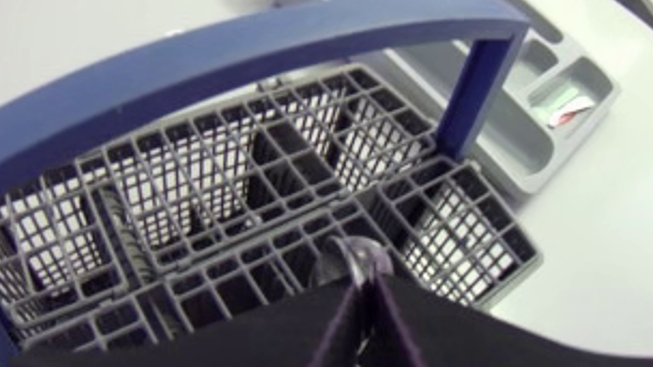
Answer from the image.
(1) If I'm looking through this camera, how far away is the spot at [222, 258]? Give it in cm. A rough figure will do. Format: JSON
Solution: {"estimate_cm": 17}
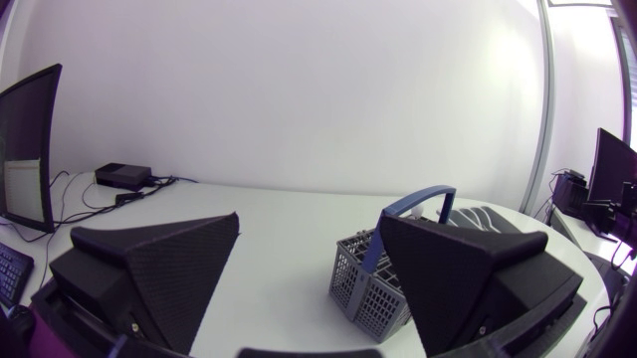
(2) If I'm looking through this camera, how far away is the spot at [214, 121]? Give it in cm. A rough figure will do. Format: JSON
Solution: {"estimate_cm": 72}
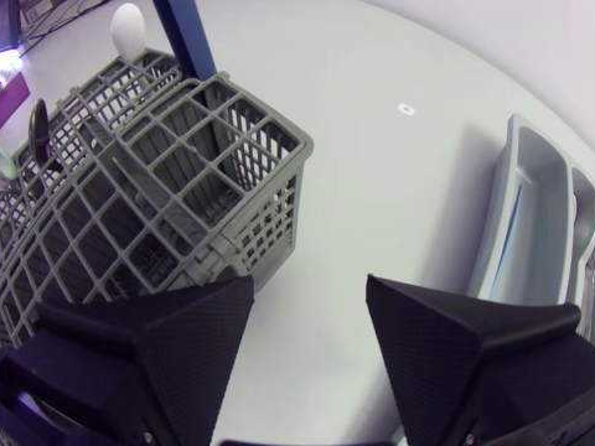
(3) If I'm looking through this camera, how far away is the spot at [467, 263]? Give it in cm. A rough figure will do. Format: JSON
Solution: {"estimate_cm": 21}
